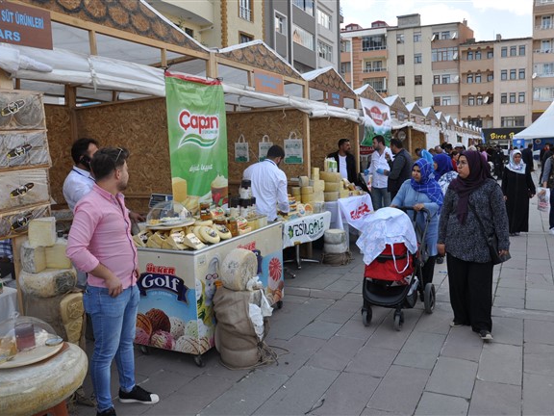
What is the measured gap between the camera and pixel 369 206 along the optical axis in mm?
9017

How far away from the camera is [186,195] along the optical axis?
546 cm

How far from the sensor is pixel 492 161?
674 inches

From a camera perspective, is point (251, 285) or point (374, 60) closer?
point (251, 285)

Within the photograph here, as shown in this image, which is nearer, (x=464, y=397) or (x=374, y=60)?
(x=464, y=397)

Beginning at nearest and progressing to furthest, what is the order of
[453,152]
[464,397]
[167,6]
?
[464,397] < [453,152] < [167,6]

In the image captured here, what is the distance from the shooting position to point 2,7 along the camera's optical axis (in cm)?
338

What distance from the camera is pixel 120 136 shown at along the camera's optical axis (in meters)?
5.85

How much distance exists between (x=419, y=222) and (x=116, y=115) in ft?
13.0

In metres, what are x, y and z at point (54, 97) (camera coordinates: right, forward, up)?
(-3.55, 7.41, 1.76)

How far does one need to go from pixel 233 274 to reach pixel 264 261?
1181mm

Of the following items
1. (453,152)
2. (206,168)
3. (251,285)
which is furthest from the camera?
(453,152)

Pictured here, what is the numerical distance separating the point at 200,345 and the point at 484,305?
2.65m

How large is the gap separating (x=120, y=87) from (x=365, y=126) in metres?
7.06

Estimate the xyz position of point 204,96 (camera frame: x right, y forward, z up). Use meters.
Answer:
(-0.90, 5.72, 1.38)

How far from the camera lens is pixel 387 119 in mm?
11778

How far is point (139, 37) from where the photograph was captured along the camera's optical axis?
496cm

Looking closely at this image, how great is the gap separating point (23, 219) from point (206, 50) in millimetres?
3416

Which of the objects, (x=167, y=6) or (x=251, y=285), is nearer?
(x=251, y=285)

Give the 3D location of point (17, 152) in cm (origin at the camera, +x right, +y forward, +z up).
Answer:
(-188, 337, 40)

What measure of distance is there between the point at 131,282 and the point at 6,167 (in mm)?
1249

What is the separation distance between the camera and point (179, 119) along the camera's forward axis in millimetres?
5327

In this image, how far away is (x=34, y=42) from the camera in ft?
12.0
